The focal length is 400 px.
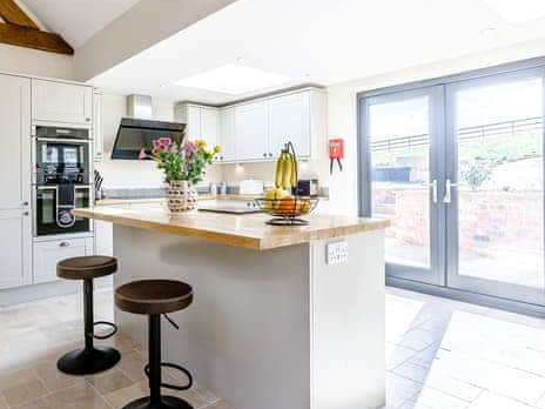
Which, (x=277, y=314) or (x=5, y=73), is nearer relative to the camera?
(x=277, y=314)

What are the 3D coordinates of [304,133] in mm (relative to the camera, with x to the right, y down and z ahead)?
(390, -875, 4875)

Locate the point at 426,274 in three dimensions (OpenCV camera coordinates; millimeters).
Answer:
(1635, 733, 4393)

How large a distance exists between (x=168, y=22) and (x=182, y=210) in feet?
5.16

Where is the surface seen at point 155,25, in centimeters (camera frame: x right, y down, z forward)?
(-98, -151, 324)

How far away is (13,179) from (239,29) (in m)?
2.71

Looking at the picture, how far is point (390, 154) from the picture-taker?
4.62 meters

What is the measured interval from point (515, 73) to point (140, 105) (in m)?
4.25

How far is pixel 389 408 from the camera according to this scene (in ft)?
7.25

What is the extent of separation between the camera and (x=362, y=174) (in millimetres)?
4880

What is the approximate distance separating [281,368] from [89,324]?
58.6 inches

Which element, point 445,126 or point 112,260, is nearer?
point 112,260

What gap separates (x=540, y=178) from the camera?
11.9 ft

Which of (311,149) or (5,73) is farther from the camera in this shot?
(311,149)

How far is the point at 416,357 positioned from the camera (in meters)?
2.82

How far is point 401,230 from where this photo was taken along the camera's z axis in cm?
460

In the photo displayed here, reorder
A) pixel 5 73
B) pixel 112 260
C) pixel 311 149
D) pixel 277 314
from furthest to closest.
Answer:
pixel 311 149 > pixel 5 73 > pixel 112 260 > pixel 277 314

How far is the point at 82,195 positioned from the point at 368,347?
3.45 m

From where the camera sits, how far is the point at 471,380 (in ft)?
8.27

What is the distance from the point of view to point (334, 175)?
16.4ft

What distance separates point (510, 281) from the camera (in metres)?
3.85

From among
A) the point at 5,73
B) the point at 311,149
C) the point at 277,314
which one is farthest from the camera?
the point at 311,149

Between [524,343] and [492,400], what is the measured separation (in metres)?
1.00
